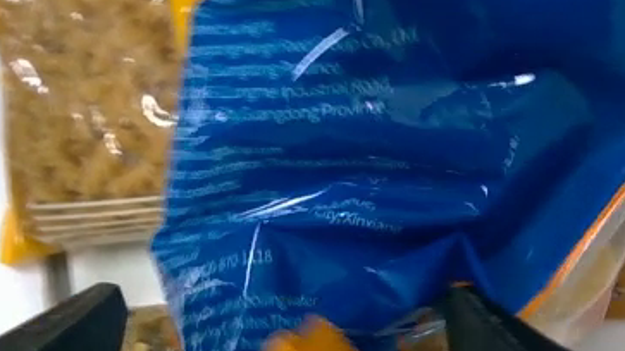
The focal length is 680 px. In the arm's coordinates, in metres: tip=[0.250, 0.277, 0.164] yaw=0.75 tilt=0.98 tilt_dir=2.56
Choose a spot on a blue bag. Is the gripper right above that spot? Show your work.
Blue bag: pixel (434, 97)
Going straight down, the gripper lands at: (283, 300)
Error right in the image ≈ 0.035 m
Error up in the image ≈ 0.041 m
Image right, in the arm's axes = (cos(yaw), sin(yaw)) = (cos(0.75), sin(0.75)) = (0.732, 0.682)
Image up, in the arm's axes = (-sin(yaw), cos(yaw)) = (-0.682, 0.732)
Move = error right · image right + error up · image up = 0.035 · (0.732, 0.682) + 0.041 · (-0.682, 0.732) = (-0.002, 0.054) m
New position = tip + move = (0.250, 0.277) + (-0.002, 0.054) = (0.248, 0.331) m
Distance to move = √((-0.002)² + 0.054²) = 0.054 m
Lined up (within 0.02 m)? 0.054 ≥ 0.02, so no
